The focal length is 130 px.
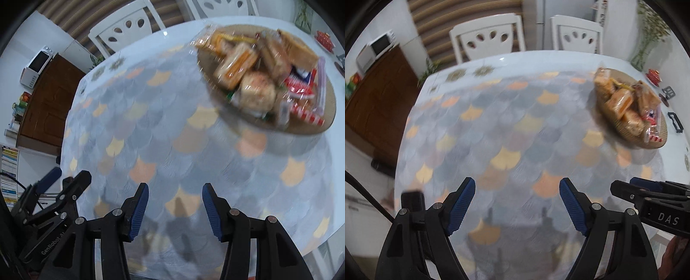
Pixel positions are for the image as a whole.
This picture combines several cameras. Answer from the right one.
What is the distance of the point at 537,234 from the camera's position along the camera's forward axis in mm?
181

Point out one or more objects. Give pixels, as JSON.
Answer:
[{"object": "black clip", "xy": [675, 123]}]

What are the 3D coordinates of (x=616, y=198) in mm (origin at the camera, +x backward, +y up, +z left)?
(-191, -106, -201)

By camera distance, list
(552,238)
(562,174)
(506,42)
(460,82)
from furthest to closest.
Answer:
1. (506,42)
2. (460,82)
3. (562,174)
4. (552,238)

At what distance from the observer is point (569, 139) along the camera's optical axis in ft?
0.837

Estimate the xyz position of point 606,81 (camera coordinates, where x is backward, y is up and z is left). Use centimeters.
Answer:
(-21.4, 13.8, -19.8)

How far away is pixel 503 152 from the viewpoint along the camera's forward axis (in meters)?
0.252

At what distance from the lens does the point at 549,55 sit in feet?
1.448

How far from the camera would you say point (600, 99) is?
9.39 inches

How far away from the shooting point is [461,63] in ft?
1.802

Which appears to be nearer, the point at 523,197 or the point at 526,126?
the point at 523,197

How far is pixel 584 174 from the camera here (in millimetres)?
221

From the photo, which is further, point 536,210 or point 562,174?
point 562,174

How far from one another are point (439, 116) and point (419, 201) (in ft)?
0.720

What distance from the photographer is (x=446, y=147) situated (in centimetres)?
26.5

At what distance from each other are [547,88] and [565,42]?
48.4 centimetres

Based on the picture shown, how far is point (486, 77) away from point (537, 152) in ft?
0.995

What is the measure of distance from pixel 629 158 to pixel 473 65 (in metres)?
0.591
